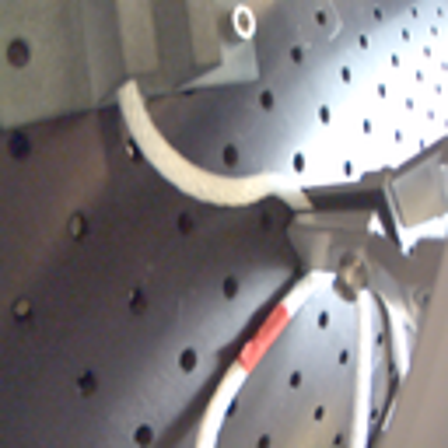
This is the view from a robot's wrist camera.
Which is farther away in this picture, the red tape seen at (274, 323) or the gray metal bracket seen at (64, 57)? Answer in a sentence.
It would be the red tape.
